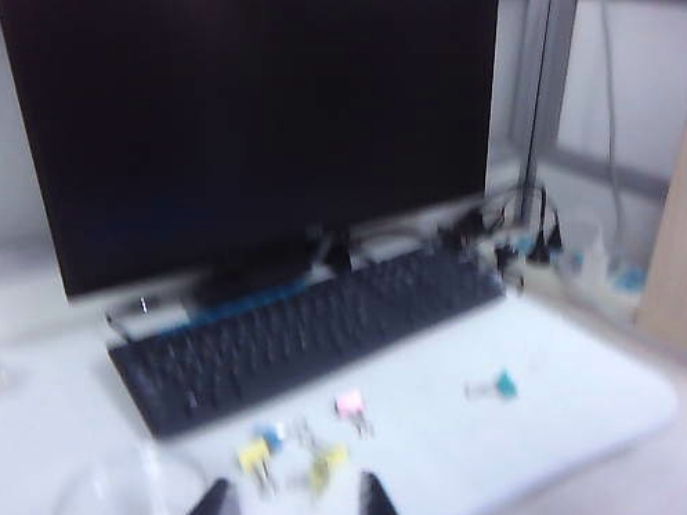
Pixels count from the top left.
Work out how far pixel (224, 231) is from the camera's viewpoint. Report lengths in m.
Its depth is about 0.684 meters.
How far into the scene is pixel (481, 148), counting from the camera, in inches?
32.6 inches from the camera.
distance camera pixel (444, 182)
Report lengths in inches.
Its depth is about 32.3 inches.
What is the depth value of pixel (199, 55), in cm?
The depth is 59.3 centimeters.
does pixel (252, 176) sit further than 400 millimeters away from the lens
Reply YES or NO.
YES.
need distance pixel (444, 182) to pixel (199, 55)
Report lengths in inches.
Around 14.3 inches.
